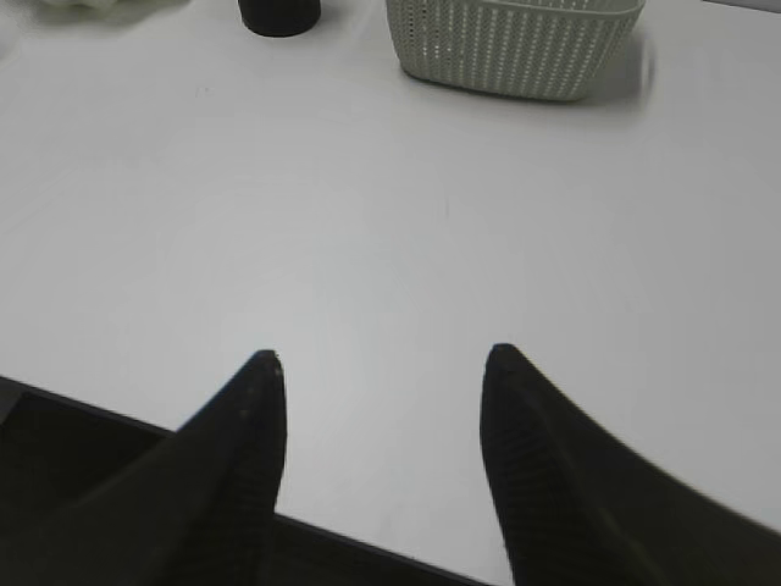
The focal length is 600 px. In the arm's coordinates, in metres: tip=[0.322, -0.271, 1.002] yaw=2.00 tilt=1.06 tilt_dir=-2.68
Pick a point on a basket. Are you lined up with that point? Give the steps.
Basket: pixel (513, 47)
Spot straight below the gripper: (408, 584)
Gap right in the picture ≈ 0.095 m
Gap up in the picture ≈ 0.363 m
Picture right, in the arm's axes = (cos(yaw), sin(yaw)) = (cos(2.00), sin(2.00)) = (-0.416, 0.909)
Picture up, in the arm's axes = (-sin(yaw), cos(yaw)) = (-0.909, -0.416)
Move = gap right × picture right + gap up × picture up = 0.095 × (-0.416, 0.909) + 0.363 × (-0.909, -0.416) = (-0.369, -0.065) m
Goal = tip + move = (0.322, -0.271) + (-0.369, -0.065) = (-0.047, -0.336) m
Distance to move = √((-0.369)² + (-0.065)²) = 0.375 m
Lined up (within 0.02 m)? 0.375 ≥ 0.02, so no
